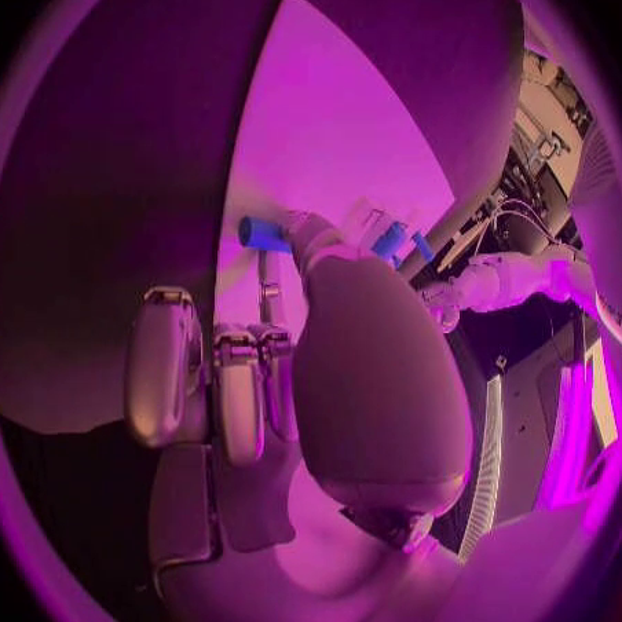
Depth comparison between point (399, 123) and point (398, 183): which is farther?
Seen from the camera, of point (399, 123) and point (398, 183) the further one is point (398, 183).
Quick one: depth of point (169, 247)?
From the lens, point (169, 247) is about 0.085 meters away.
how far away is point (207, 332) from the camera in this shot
Along the camera's viewing axis, point (207, 332) is 0.171 meters out.
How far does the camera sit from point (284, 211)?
Point (284, 211) lies at roughly 0.112 meters from the camera.
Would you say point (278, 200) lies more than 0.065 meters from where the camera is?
Yes.
